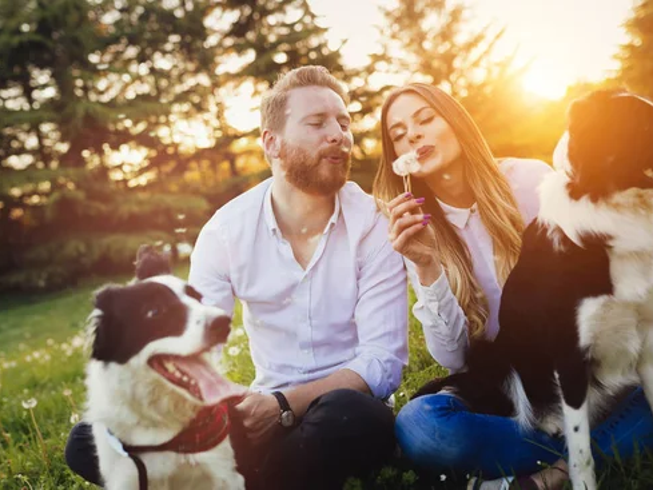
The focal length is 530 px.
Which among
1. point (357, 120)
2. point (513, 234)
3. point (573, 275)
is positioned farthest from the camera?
point (357, 120)

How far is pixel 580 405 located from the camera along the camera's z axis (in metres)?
2.11

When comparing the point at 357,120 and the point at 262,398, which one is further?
the point at 357,120

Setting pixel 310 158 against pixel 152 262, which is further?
pixel 310 158

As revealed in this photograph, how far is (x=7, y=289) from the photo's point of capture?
1963 centimetres

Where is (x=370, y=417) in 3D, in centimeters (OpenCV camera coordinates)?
(19, 76, 237)

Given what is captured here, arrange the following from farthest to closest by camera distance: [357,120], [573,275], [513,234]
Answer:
[357,120], [513,234], [573,275]

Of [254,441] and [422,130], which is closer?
[254,441]

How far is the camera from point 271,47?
17.3m

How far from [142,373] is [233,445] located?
53 centimetres

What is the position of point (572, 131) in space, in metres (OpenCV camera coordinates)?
(0.94, -0.44, 2.08)

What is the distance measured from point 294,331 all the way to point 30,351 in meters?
7.17

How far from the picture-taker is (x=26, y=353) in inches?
326

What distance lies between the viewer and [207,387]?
1.95 metres

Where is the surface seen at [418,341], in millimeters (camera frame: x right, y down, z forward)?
(728, 761, 4251)

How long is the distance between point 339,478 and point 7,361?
7.75 metres

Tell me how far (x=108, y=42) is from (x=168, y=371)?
22.0 metres

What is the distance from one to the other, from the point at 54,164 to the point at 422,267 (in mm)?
20415

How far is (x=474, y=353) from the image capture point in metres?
2.70

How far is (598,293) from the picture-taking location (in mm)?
2097

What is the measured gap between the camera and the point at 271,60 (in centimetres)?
1719

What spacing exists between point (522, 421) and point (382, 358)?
2.27ft

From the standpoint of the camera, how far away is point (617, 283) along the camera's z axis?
211 centimetres
